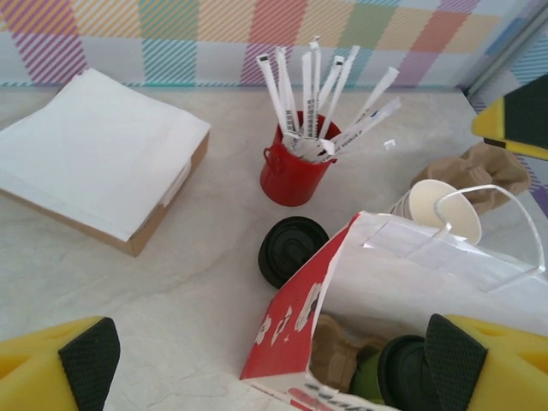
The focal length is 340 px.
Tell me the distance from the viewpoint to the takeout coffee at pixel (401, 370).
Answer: around 31.4 cm
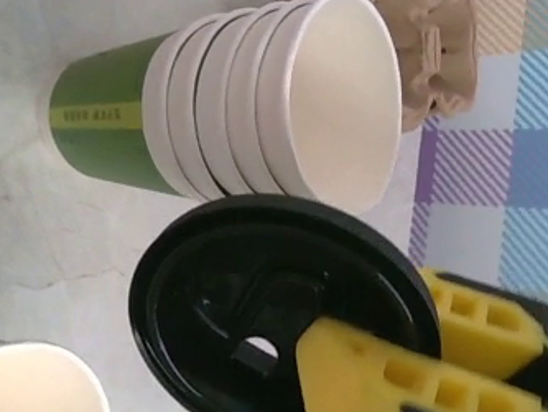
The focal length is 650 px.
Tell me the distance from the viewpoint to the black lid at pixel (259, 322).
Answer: around 18.5 cm
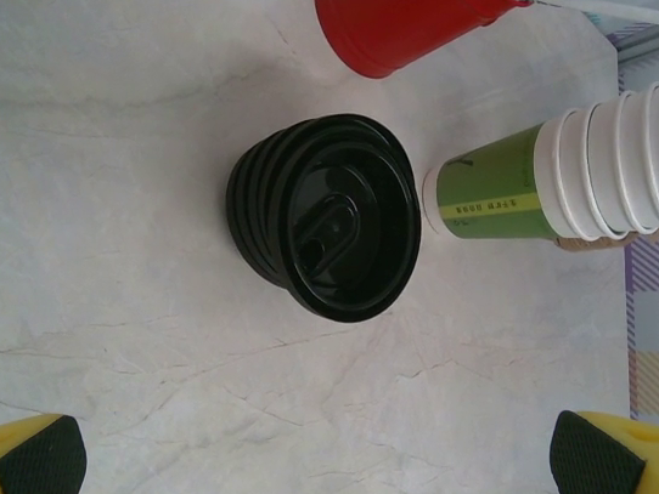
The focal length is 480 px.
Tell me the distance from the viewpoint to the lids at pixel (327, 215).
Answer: around 23.5 cm
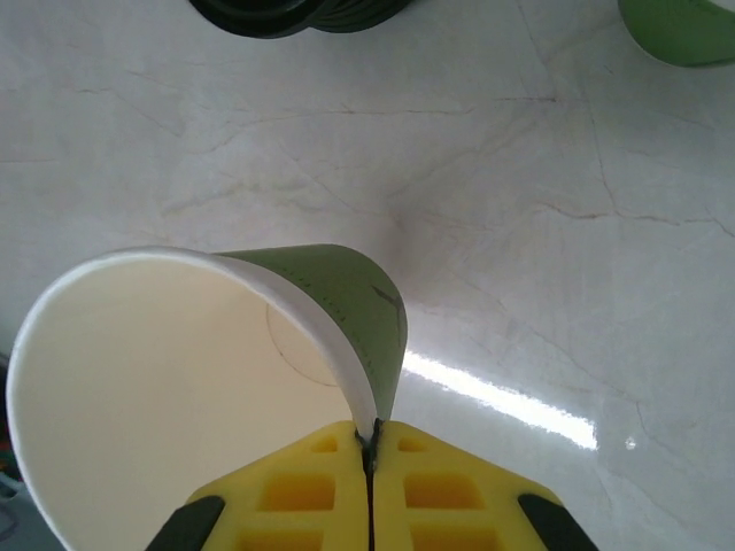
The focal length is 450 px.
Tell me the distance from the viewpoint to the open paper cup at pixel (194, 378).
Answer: around 15.1 cm
